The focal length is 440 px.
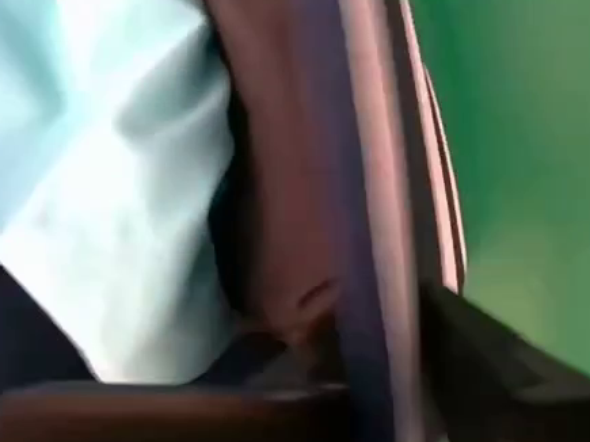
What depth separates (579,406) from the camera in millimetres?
46

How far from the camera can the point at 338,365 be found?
0.067m

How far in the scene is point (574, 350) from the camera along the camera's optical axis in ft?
0.759

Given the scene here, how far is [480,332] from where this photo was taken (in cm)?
7.5

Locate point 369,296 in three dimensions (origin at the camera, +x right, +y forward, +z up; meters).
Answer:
(0.013, 0.077, -0.013)

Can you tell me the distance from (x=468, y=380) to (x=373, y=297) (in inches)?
0.91

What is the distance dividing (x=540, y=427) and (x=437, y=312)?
0.118 ft

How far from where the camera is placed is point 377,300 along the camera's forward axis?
0.077 meters

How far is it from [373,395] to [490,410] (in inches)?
0.76

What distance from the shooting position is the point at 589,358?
22.8 centimetres

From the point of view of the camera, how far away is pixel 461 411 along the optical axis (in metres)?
0.081

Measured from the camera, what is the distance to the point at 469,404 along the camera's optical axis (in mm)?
76

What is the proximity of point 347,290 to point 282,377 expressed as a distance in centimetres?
2.2

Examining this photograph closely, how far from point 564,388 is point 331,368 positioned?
0.033m

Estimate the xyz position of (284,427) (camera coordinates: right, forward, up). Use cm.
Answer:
(-0.1, 3.5, -1.7)

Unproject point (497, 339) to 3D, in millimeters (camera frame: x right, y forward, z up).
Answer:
(34, 70, -20)

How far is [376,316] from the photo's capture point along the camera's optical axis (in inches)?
3.02
